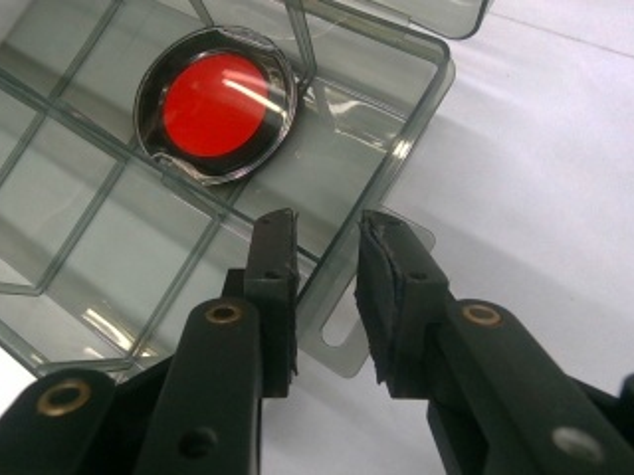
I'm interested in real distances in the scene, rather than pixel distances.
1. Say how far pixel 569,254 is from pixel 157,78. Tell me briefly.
153 mm or so.
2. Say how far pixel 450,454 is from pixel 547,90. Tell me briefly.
128 mm or so.
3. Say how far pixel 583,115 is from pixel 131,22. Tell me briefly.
177 mm or so.
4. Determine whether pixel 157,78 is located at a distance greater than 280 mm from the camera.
No.
